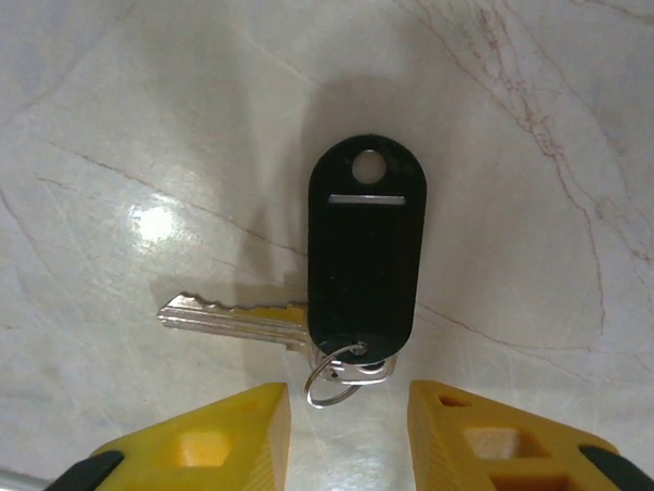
Question: quick check: the silver blade at x=234, y=317 to the left of gripper?
Answer: yes

Question: The silver blade at x=234, y=317 stays where it is. Does the keys at x=367, y=243 need to be moved left or right to reach it?
Answer: left

